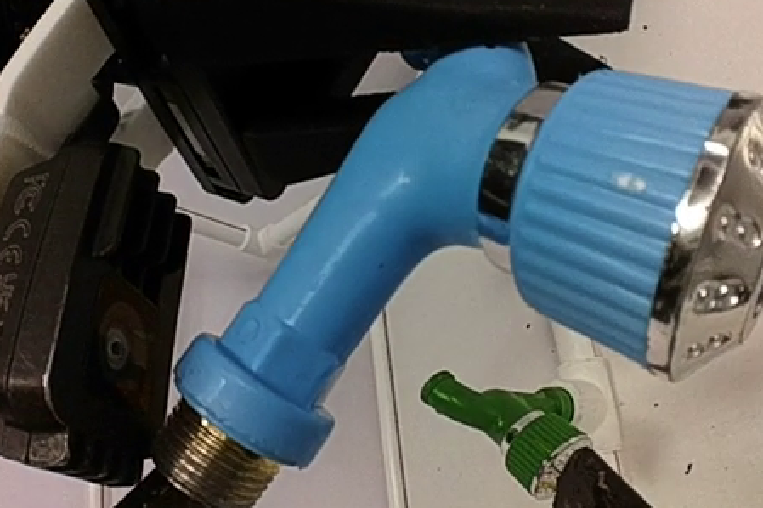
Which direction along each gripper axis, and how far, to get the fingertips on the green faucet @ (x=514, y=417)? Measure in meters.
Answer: 0.062 meters right; 0.133 meters down; 0.128 meters forward
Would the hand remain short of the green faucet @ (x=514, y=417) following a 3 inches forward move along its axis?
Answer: Yes
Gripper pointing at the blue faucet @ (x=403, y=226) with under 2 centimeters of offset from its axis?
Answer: No
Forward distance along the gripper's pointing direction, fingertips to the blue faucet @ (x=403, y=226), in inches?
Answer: 0.4 inches
